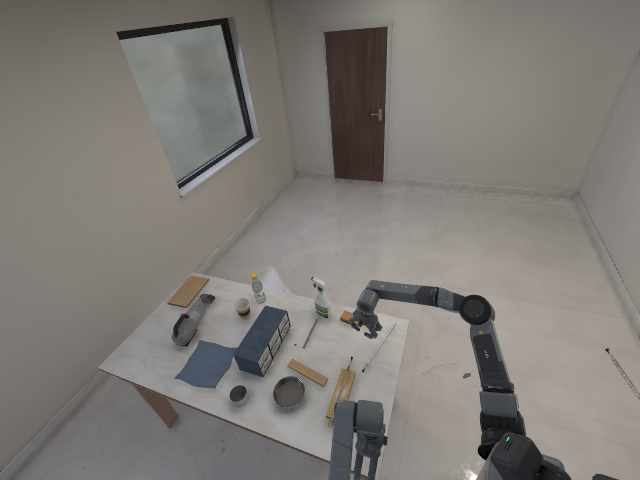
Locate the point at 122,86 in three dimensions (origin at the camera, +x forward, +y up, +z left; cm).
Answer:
(238.5, 115.6, 148.7)

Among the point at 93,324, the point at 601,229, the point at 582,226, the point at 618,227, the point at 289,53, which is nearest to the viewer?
the point at 93,324

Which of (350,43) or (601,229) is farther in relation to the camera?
(350,43)

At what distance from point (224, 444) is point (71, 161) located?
2.153m

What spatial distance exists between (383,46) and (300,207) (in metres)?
2.237

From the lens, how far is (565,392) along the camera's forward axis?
2.160 meters

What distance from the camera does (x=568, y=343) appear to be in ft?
8.022

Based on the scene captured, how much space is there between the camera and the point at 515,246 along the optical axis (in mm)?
3397

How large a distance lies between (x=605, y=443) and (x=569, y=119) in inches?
128.38

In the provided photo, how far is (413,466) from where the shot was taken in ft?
6.244

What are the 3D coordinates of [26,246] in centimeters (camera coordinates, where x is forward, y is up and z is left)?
(196.6, -4.0, 182.2)

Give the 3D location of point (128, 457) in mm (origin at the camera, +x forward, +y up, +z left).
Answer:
(2090, -1436, 1264)

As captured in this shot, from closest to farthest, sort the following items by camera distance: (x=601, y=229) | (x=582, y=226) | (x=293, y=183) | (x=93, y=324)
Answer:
(x=93, y=324) → (x=601, y=229) → (x=582, y=226) → (x=293, y=183)

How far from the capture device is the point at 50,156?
201.7 centimetres

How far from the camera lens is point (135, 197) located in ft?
8.591

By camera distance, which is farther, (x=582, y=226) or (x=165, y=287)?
(x=582, y=226)

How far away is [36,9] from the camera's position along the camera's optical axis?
6.060ft

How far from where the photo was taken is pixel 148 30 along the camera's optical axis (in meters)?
2.606

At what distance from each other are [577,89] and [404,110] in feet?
5.955

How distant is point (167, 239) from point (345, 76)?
9.868 feet

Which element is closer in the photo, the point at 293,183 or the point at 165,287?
the point at 165,287

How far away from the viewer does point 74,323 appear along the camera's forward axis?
2.304 metres

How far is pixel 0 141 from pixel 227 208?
211.8cm
